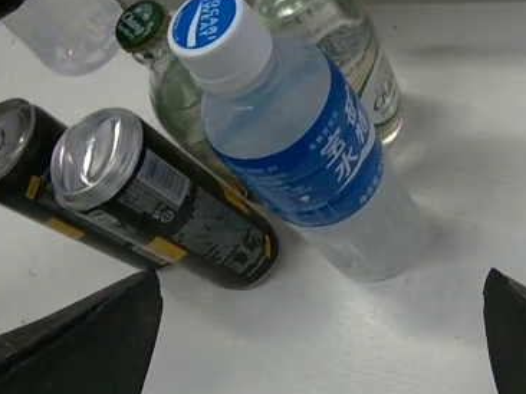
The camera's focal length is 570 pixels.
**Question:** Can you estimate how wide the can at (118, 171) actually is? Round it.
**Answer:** Roughly 5cm.

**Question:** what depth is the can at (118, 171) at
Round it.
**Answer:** Roughly 26cm.

